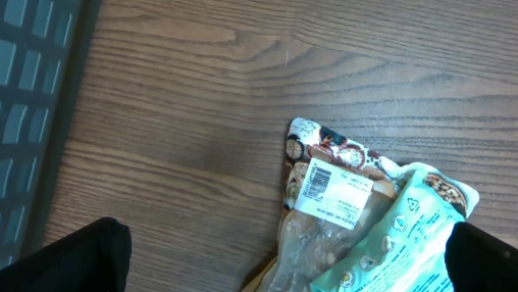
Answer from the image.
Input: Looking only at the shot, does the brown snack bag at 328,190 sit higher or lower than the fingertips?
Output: higher
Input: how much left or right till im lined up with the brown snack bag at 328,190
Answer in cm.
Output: right: 3.3 centimeters
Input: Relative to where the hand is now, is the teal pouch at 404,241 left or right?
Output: right
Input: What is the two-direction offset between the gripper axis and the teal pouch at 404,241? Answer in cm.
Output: right: 8.2 centimeters; down: 10.1 centimeters
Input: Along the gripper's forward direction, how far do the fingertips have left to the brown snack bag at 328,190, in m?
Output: around 0.124 meters
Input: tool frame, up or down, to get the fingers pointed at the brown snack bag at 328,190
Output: down
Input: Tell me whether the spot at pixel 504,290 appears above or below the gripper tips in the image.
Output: below
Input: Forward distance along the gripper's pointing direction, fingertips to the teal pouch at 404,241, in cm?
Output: around 9.5 centimeters
